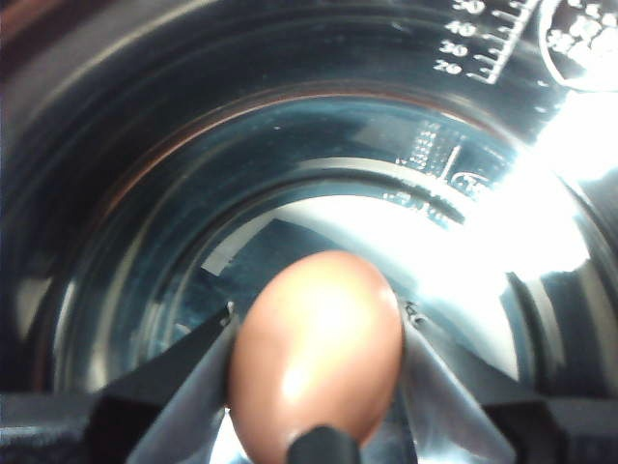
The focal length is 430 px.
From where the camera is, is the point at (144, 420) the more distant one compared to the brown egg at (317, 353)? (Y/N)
N.

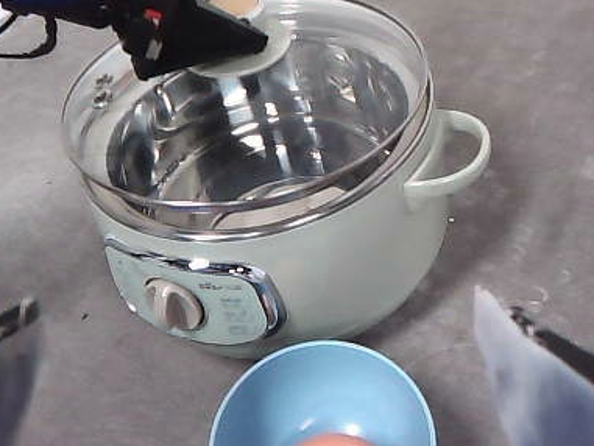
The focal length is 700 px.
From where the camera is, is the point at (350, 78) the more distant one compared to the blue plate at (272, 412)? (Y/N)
Y.

